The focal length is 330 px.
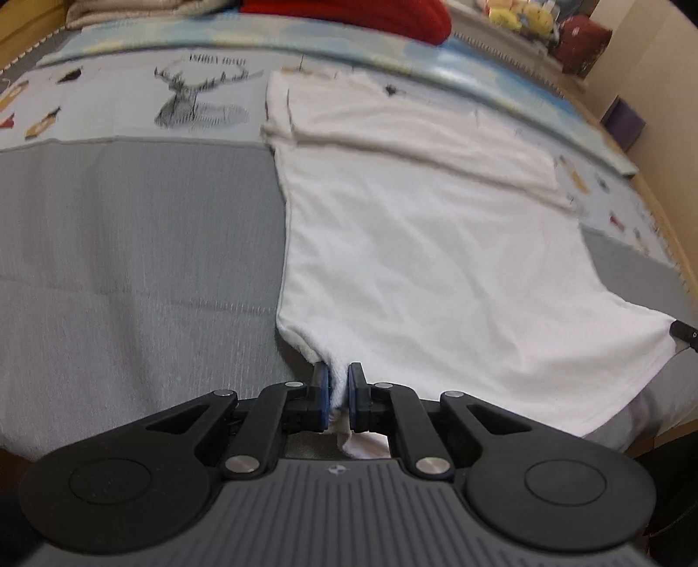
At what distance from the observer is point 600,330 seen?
1.018 feet

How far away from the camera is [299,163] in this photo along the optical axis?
1.049 feet

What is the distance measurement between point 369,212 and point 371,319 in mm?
113

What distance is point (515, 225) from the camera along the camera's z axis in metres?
0.368

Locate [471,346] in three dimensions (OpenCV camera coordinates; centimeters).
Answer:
(11.4, 4.7, 26.3)

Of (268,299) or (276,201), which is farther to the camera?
(276,201)

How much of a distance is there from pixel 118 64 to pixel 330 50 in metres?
0.418

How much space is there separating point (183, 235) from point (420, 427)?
0.248m

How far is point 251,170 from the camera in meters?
0.309

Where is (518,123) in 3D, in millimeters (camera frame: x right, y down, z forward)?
(415, -393, 599)

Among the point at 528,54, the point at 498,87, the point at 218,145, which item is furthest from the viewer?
the point at 528,54

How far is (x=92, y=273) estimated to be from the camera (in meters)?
0.213

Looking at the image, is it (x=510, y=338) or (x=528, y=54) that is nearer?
(x=510, y=338)

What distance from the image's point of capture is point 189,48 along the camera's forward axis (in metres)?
0.439

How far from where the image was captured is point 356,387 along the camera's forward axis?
0.114 metres

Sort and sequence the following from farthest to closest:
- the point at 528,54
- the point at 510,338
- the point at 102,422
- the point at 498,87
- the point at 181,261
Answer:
1. the point at 528,54
2. the point at 498,87
3. the point at 510,338
4. the point at 181,261
5. the point at 102,422

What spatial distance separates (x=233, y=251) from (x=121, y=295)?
100 millimetres

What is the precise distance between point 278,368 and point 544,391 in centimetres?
23.9

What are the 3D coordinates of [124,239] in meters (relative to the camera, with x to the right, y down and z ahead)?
(-0.188, -0.046, 0.236)

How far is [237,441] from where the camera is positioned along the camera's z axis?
0.223ft

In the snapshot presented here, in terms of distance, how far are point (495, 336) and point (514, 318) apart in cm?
3.9

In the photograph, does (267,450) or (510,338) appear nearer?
(267,450)

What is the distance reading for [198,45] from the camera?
448mm
